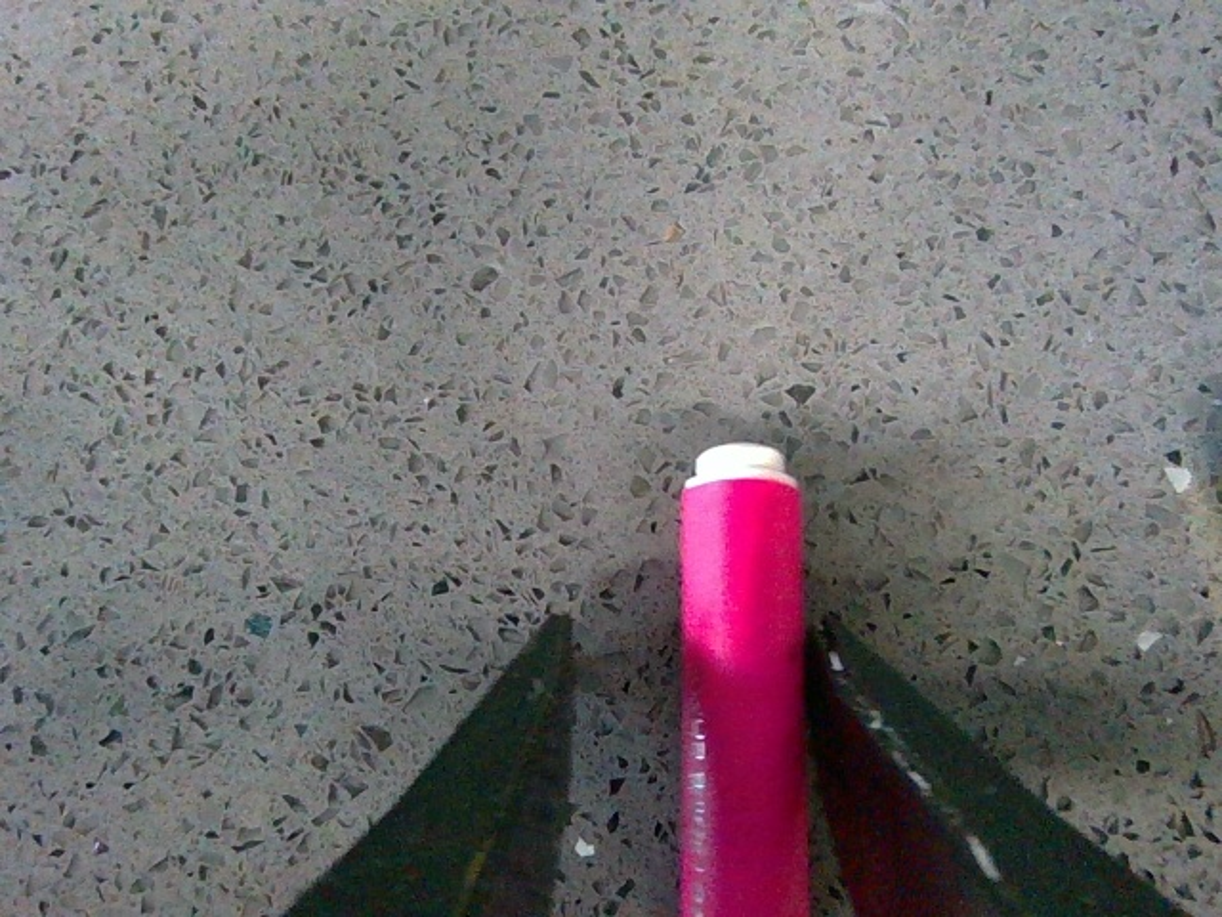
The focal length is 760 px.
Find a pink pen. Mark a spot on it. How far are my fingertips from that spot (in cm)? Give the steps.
Where the fingertips would meet: pixel (671, 639), depth ≈ 10.0 cm
Pink pen: pixel (745, 868), depth ≈ 8.7 cm
Forward = object depth - fingertip depth = 8.7 - 10.0 = -1.3 cm
Right of the fingertips ≈ 0.7 cm
Down from the fingertips ≈ 2.3 cm
Distance = sqrt(forward^2 + right^2 + down^2) = sqrt((-1.3)^2 + 0.7^2 + 2.3^2) = 2.7 cm
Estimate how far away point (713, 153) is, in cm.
12.0
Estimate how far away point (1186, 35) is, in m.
0.118
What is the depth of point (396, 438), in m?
0.113
